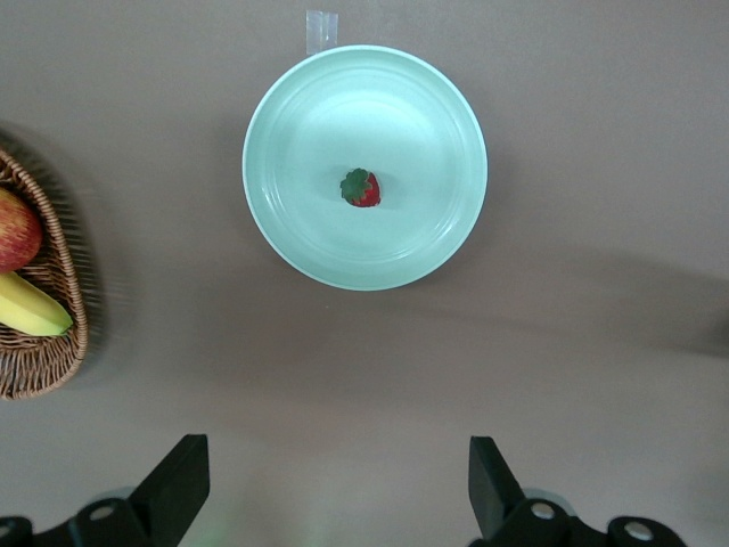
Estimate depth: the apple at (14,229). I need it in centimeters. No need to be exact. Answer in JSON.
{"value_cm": 35}
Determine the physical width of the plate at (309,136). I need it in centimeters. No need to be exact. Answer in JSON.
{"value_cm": 20}
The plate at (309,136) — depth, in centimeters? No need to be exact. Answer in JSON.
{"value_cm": 36}
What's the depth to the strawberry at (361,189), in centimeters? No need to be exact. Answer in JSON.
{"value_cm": 36}
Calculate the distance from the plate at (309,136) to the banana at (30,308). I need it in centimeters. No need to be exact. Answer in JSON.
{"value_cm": 29}
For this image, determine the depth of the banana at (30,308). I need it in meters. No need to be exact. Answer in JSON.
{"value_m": 0.39}
